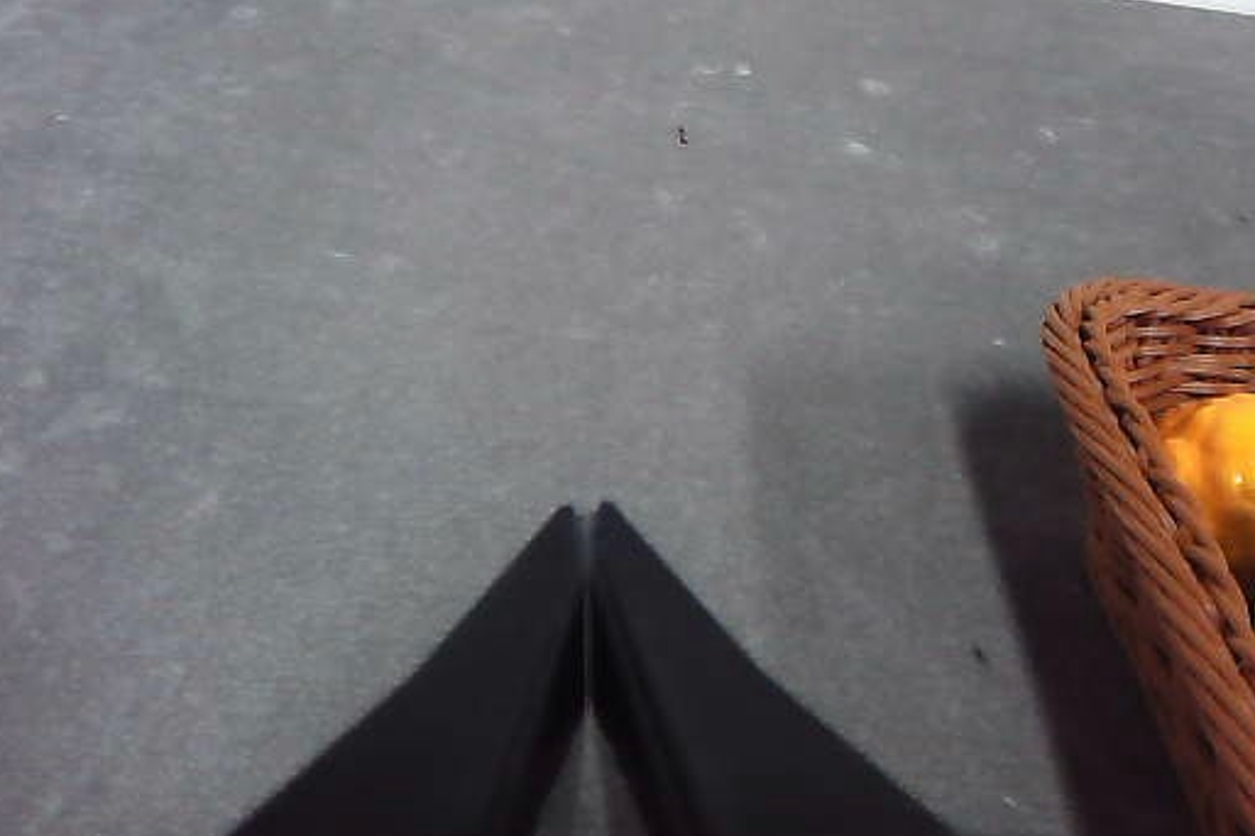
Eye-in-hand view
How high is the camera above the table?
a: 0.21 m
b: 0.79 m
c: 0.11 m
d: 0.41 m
a
